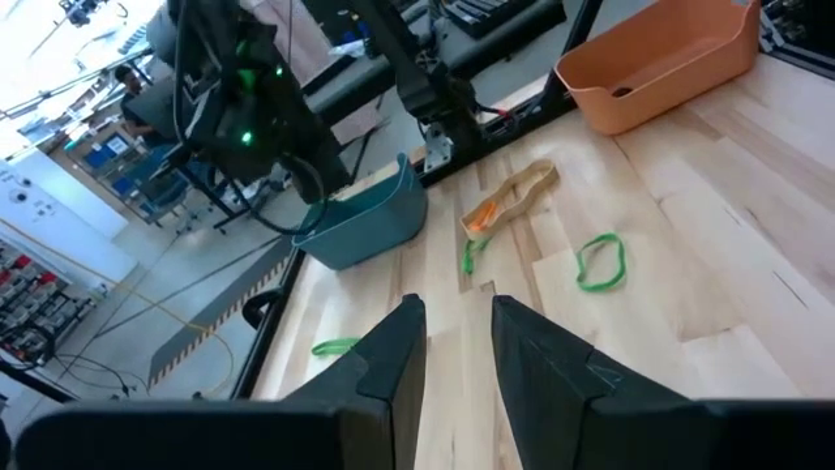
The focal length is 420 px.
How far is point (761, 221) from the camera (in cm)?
33.1
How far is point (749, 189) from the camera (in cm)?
35.8
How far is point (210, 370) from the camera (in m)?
2.558
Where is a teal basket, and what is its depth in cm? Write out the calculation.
Pixel: (372, 221)
Edge pixels: (315, 258), (421, 185)
Size in pixels = √((421 - 315)² + (258 - 185)²) = 129 px
Physical size ≈ 19.2 cm
Distance = focal length × physical size / size in pixels = 420 × 19.2 / 129 = 62.5 cm
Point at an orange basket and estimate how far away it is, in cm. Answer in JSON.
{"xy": [683, 46], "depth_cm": 55.7}
